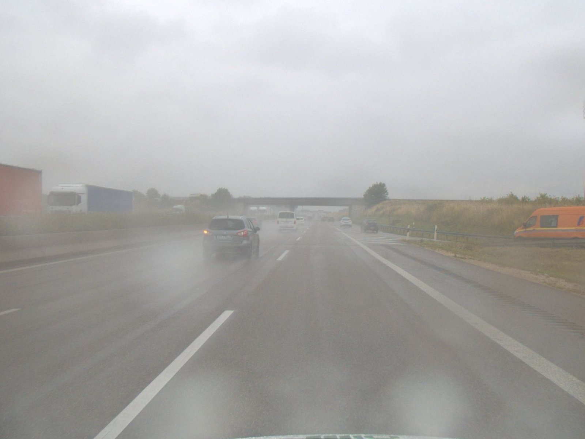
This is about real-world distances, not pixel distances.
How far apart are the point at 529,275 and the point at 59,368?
526 inches

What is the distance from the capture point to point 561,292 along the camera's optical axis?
1213 centimetres

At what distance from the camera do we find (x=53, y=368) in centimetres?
611

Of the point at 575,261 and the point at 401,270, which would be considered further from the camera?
the point at 575,261

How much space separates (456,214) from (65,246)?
51.8 m

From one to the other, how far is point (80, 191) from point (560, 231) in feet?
132

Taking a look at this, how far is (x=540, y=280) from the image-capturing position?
1467 centimetres

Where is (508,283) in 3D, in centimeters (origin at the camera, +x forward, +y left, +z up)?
(1375, -511, -145)

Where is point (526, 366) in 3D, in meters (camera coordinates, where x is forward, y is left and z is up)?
(6.07, -2.45, -1.47)

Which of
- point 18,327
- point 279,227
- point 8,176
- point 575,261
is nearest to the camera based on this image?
point 18,327

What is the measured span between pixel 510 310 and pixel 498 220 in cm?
4800

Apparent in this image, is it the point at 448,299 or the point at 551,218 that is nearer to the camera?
the point at 448,299

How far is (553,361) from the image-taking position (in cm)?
626

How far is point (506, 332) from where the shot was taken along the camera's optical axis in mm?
8042

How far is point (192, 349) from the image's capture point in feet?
22.3

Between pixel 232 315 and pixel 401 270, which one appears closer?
pixel 232 315

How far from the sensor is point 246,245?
18.9 m

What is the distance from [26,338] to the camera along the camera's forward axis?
291 inches

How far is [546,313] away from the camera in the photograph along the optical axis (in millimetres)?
9357

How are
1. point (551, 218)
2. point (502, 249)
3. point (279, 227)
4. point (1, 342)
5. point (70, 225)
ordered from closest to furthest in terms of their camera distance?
point (1, 342) < point (70, 225) < point (502, 249) < point (551, 218) < point (279, 227)

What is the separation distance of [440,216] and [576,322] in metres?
63.6

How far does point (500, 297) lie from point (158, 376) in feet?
25.8

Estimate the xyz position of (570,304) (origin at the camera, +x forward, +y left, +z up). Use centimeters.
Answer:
(1040, -501, -146)
